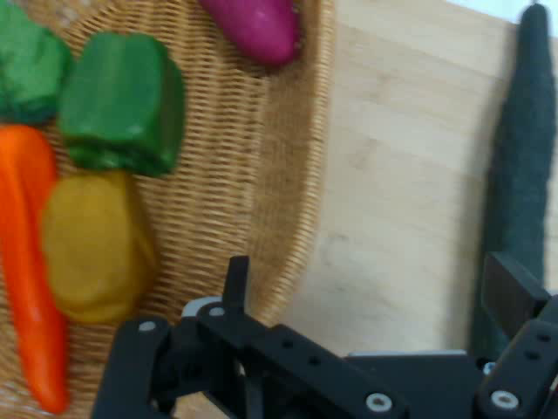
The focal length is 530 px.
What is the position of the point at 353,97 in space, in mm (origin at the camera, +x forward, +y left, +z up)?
(354, -50, 75)

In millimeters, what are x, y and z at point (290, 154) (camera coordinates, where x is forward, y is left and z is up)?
(319, -7, 33)

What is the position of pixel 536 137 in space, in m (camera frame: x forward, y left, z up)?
(0.315, -0.152, 0.042)

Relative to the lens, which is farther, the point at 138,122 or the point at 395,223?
the point at 395,223

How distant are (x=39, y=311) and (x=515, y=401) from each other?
0.847 feet

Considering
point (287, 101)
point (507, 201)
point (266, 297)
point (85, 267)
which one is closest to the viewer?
point (266, 297)

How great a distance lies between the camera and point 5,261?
293mm

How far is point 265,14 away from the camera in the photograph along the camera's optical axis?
0.321m

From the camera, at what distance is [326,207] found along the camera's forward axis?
0.331 meters

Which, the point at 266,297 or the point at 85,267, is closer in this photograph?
the point at 266,297

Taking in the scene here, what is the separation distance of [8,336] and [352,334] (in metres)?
0.204

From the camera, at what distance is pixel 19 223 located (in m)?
0.296

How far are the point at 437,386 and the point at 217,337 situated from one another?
1.99 inches

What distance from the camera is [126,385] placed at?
10.6 centimetres

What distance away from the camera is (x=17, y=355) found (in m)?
0.313

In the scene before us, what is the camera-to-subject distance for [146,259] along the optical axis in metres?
0.291

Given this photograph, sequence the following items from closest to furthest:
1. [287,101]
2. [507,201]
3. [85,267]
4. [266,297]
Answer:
[266,297] → [85,267] → [507,201] → [287,101]

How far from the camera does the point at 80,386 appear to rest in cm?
30.1

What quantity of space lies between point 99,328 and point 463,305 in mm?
211

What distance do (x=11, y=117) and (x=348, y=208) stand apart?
0.737ft

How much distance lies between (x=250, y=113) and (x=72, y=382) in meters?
0.195

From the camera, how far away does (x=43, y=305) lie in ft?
0.940
